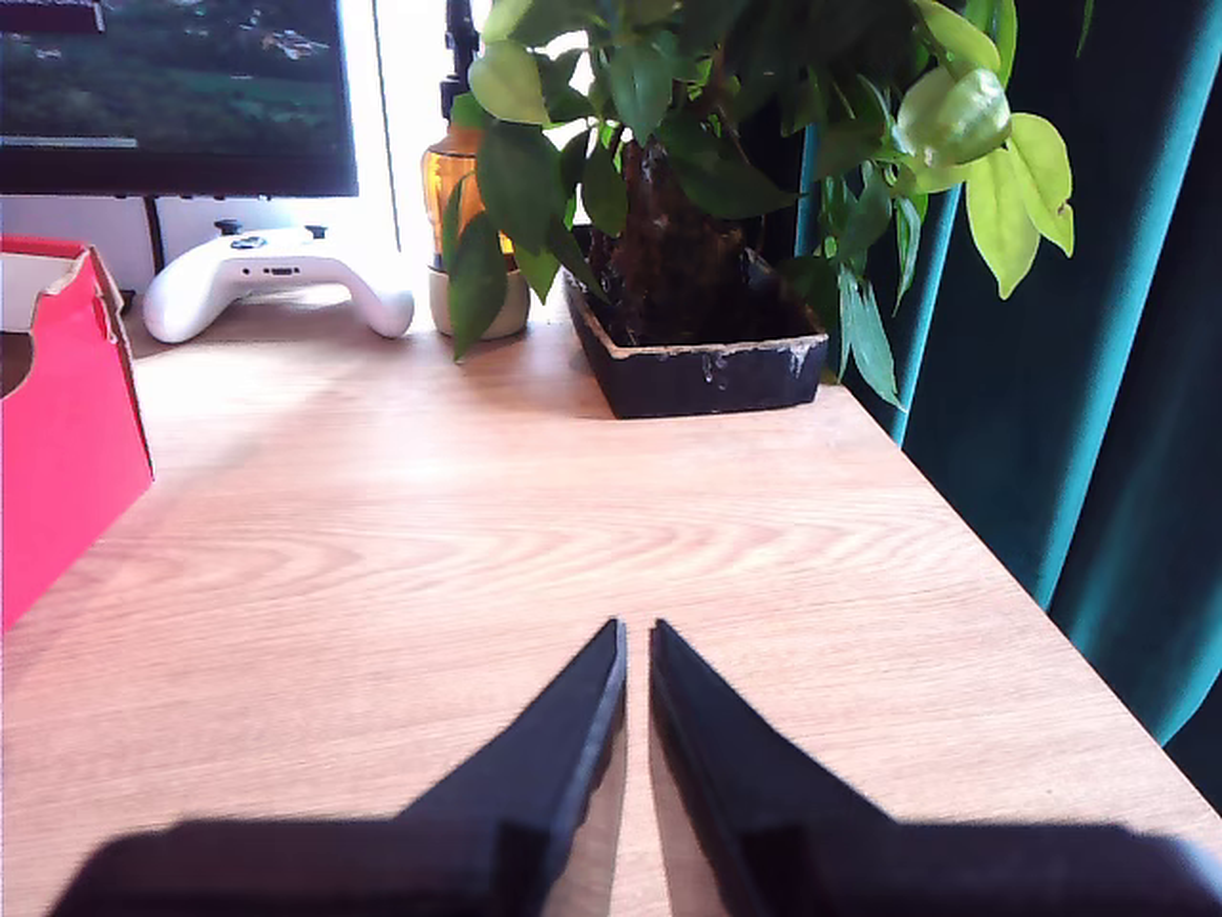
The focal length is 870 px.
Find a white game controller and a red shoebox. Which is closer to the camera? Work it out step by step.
White game controller: pixel (277, 277), depth: about 53.0 cm
Red shoebox: pixel (67, 430), depth: about 33.5 cm
Depths: 33.5 < 53.0
Answer: red shoebox
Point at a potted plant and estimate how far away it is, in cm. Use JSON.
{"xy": [671, 249], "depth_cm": 49.2}
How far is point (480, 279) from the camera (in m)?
0.501
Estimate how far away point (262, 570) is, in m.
0.345
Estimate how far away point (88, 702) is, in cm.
28.5
